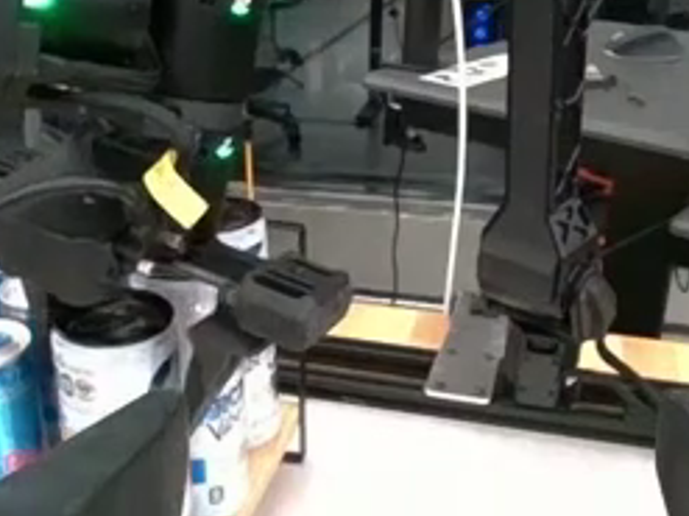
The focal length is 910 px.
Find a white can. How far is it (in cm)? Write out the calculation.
Location: (112, 338)
Edge pixels: (53, 370), (173, 357)
Size in the image = √((173 - 53)² + (370 - 357)²) = 121 px
Physical size ≈ 5.6 cm
Depth = focal length · physical size / size in the image = 910 · 5.6 / 121 = 42.1 cm
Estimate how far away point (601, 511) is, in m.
0.591
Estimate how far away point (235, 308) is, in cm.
37.5
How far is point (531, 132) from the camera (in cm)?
58.1
